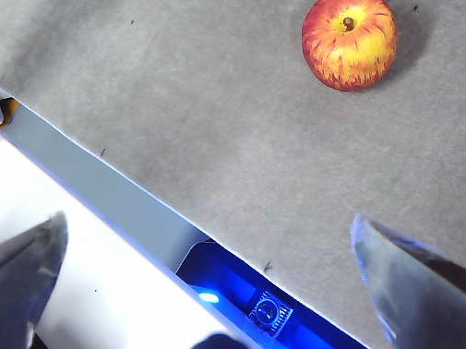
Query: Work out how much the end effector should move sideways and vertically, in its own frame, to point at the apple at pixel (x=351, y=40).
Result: 0.099 metres to the right, 0.036 metres up.
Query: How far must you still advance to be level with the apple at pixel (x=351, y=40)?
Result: Approximately 0.189 metres.
